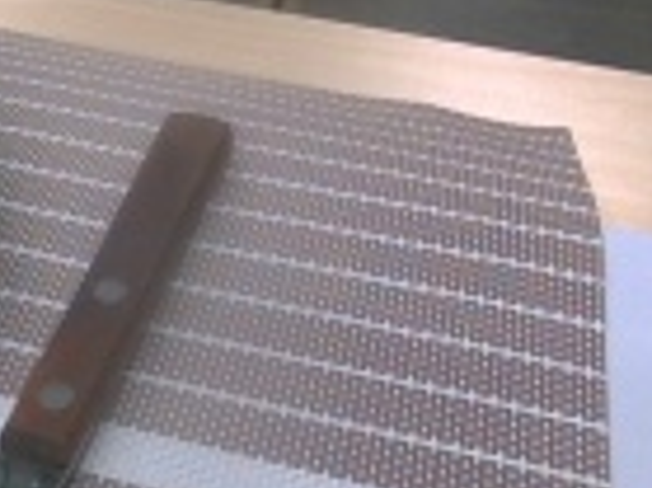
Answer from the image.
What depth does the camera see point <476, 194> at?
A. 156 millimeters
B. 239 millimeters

B

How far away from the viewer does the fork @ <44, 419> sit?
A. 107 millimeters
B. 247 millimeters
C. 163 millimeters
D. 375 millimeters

C

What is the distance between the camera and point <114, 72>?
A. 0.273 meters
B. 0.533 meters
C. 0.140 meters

A

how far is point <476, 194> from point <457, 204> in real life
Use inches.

0.3 inches.

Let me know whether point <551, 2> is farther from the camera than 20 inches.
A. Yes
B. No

A

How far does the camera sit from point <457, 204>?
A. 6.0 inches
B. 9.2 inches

B

